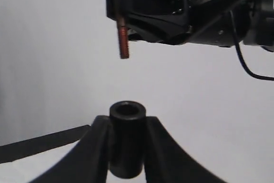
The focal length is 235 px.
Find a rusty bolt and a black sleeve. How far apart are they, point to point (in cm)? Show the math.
Rusty bolt: at (122, 34), depth ≈ 20.1 cm
Black sleeve: at (127, 154), depth ≈ 10.6 cm
Difference across the image ≈ 6.7 cm
Depth difference = 20.1 − 10.6 = 9.5 cm
Distance = √(difference across the image² + depth difference²) = √(6.7² + 9.5²) = 11.6 cm
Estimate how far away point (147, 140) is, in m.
0.100
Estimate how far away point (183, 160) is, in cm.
7.7
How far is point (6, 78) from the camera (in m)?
1.183
